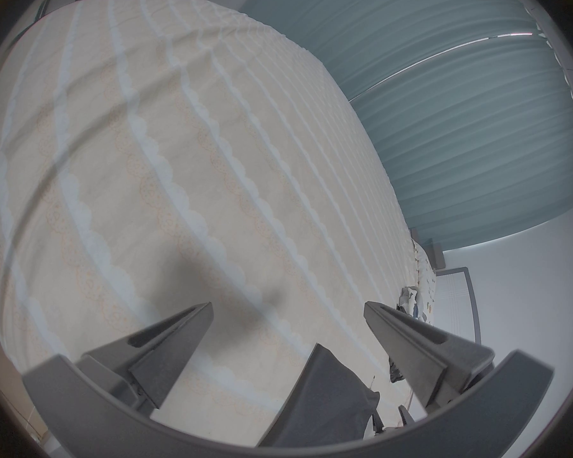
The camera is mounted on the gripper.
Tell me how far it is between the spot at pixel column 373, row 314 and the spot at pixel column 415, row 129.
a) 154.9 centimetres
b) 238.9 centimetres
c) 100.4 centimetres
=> a
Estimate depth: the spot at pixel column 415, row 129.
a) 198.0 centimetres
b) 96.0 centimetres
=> b
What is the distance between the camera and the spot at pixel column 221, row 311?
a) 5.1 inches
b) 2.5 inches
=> a
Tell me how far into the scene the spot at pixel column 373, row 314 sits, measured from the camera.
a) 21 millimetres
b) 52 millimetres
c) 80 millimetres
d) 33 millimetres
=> c
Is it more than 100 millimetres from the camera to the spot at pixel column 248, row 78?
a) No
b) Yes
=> b
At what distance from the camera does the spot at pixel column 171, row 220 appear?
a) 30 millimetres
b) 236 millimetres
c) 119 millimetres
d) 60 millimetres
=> c
